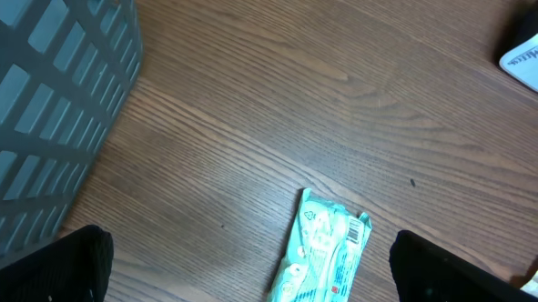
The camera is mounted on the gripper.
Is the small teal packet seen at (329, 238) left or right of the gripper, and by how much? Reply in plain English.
Relative to the jaws, the side-to-side position of the small teal packet seen at (329, 238) is 81 mm to the right.

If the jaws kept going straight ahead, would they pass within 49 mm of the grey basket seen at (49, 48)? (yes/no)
no

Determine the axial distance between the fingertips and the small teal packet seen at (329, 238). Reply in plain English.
Along the gripper's pointing direction, the small teal packet seen at (329, 238) lies ahead of the fingertips by 148 mm.

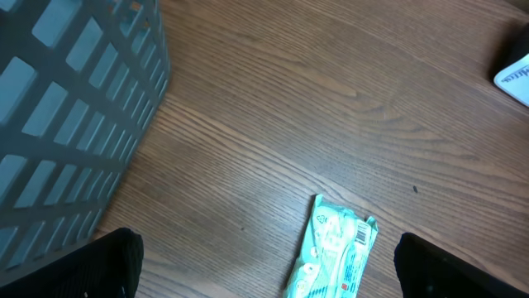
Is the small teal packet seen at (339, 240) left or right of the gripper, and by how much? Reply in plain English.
Relative to the jaws, the side-to-side position of the small teal packet seen at (339, 240) is 81 mm to the right.

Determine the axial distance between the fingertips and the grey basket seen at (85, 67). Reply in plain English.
Along the gripper's pointing direction, the grey basket seen at (85, 67) lies ahead of the fingertips by 76 mm.

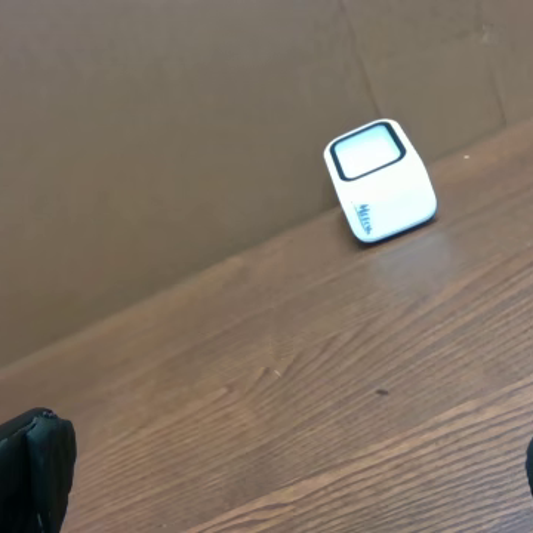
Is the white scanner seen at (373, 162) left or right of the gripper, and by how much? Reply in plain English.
Relative to the jaws, the side-to-side position of the white scanner seen at (373, 162) is 80 mm to the right.

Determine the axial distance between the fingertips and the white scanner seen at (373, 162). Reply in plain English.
Along the gripper's pointing direction, the white scanner seen at (373, 162) lies ahead of the fingertips by 417 mm.

